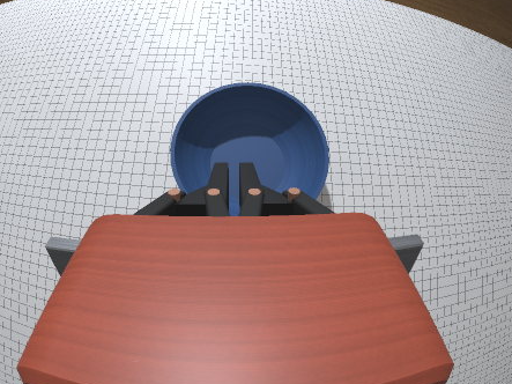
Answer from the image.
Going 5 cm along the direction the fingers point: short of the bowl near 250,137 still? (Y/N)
Y.

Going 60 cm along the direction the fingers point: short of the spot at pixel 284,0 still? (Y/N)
N.

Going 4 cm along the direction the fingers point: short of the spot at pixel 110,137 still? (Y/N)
Y.

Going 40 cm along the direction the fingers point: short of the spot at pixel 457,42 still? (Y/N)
N.

